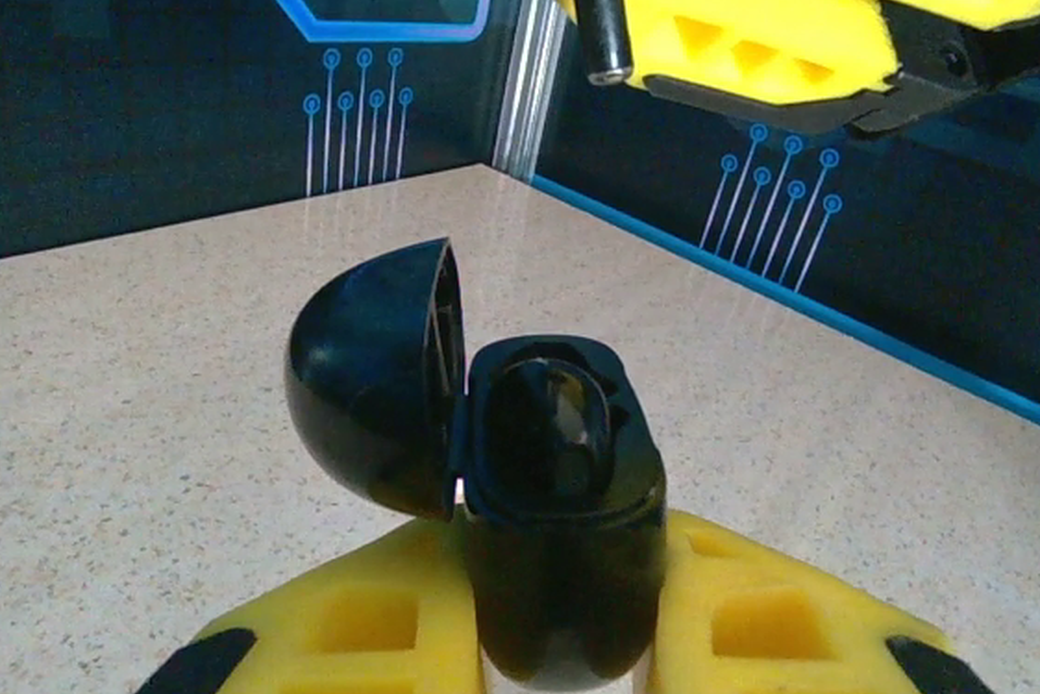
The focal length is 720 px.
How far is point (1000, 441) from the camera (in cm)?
53.7
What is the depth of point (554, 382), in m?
0.068
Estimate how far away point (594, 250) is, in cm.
68.9
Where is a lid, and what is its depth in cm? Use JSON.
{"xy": [374, 358], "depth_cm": 6.4}
